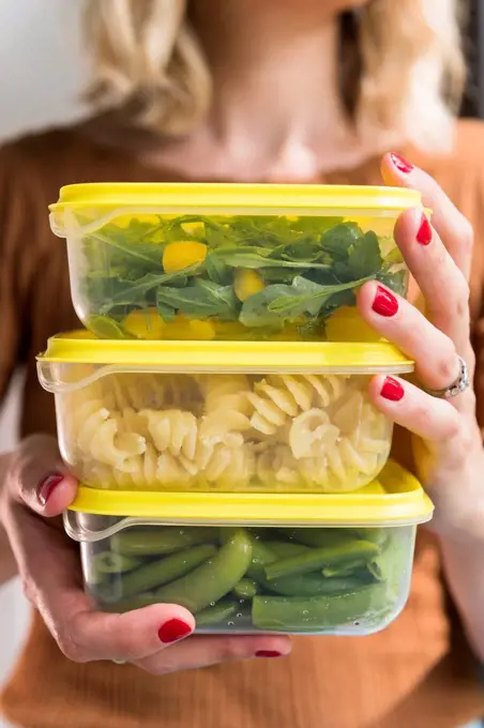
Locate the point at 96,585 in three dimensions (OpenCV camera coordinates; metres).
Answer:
(-0.08, 0.13, 0.44)

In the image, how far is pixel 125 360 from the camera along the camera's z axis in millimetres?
402

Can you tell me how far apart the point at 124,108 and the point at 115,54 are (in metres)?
0.05

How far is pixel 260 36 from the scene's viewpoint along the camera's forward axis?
2.15 ft

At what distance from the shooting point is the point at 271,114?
2.23 ft

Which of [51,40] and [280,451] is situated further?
[51,40]

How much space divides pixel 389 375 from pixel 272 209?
10 centimetres

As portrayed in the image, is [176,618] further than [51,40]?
No

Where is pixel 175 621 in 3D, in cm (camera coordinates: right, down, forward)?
(-4, 14, 41)

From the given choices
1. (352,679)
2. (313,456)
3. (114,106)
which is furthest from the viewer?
(114,106)

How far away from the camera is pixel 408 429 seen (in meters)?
0.47

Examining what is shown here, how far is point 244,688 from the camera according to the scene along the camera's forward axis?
58 centimetres

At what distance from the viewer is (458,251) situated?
458mm

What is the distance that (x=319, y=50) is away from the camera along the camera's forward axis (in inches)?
26.9

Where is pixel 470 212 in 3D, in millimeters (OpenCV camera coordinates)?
(187, -124, 639)

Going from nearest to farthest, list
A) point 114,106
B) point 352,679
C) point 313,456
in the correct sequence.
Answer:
point 313,456
point 352,679
point 114,106

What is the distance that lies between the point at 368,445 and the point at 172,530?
116 millimetres

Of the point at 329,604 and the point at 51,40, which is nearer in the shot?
the point at 329,604

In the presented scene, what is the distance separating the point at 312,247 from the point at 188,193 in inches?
2.7

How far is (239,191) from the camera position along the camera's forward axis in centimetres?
39

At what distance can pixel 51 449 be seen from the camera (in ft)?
1.72

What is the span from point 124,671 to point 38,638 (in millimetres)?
87

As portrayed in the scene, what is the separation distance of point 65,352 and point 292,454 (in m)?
0.13
